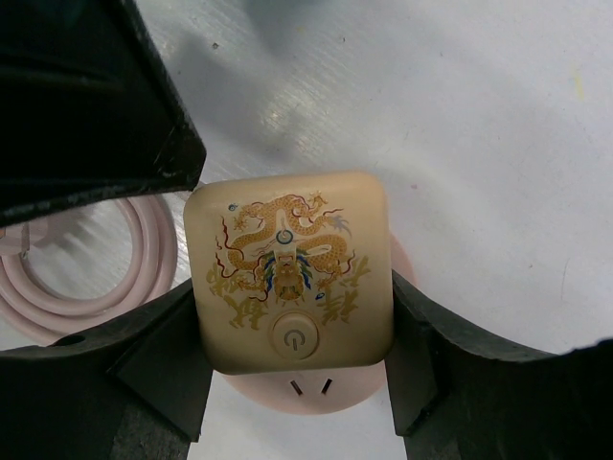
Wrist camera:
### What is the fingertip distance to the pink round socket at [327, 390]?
2.3 inches

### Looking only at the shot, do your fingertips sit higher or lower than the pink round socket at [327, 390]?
higher

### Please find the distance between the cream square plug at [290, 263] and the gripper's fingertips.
1.9 inches

